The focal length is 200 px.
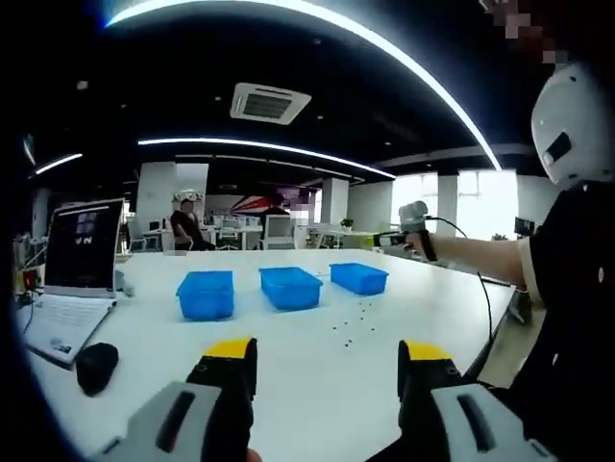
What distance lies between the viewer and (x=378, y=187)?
16.739ft

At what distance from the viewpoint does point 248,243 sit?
3810mm

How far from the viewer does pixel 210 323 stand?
0.314 meters

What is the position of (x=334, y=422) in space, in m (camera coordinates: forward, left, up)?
(0.149, -0.013, -0.173)

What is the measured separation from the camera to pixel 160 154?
2896 millimetres

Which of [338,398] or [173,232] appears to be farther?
[173,232]

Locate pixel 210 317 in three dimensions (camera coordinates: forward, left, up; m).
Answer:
(0.331, 0.212, -0.129)

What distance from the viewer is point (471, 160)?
130.15 inches

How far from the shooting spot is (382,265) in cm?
92.8

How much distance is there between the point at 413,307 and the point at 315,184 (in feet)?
17.679

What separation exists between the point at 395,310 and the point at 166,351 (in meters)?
0.459

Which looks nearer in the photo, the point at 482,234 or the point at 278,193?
the point at 482,234

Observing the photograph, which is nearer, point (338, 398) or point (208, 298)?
point (338, 398)

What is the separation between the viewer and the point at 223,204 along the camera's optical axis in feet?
14.540

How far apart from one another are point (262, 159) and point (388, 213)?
3345mm

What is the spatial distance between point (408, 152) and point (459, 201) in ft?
5.579

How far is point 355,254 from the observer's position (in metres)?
1.211

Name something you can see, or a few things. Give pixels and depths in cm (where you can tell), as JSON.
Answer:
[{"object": "white table", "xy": [317, 375], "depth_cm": 22.3}, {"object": "resistors", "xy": [361, 318], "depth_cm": 39.7}, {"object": "black mouse", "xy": [97, 368]}, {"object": "vent", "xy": [268, 102], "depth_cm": 195.0}, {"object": "open laptop", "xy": [77, 252]}]
